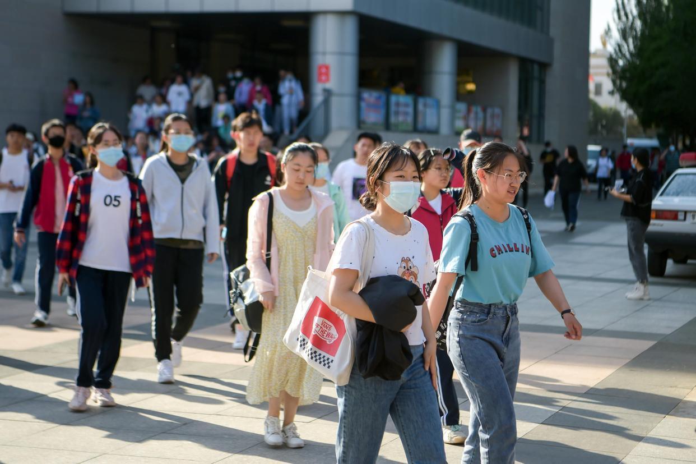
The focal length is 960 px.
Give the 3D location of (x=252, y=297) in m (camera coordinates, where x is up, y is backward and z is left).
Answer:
(-0.40, -5.78, 0.58)

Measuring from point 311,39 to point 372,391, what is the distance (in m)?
23.8

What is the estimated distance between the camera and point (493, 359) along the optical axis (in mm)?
4301

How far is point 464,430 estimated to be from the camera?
609 cm

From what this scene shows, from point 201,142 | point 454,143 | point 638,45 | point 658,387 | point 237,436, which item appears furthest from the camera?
point 638,45

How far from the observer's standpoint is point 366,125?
1086 inches

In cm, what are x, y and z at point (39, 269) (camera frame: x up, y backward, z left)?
(-38, -984, 317)

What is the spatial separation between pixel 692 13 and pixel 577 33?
385 inches

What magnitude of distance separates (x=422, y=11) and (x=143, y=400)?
2579 centimetres

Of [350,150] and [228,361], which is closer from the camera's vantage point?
[228,361]

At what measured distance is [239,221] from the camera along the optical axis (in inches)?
330

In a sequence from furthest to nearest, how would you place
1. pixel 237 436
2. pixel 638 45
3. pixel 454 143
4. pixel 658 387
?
pixel 638 45 → pixel 454 143 → pixel 658 387 → pixel 237 436

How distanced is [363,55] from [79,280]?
3710 centimetres

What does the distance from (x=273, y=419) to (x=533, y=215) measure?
70.4 ft

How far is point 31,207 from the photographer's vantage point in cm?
959

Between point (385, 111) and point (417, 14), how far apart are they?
13.7 ft

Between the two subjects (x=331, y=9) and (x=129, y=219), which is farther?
(x=331, y=9)

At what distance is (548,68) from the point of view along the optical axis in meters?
45.8

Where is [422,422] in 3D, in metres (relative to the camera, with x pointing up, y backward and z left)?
(-0.80, -4.01, -0.31)

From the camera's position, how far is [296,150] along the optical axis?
5.92 metres

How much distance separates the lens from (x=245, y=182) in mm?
8391

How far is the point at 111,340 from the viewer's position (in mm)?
6672

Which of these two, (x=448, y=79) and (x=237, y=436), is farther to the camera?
(x=448, y=79)
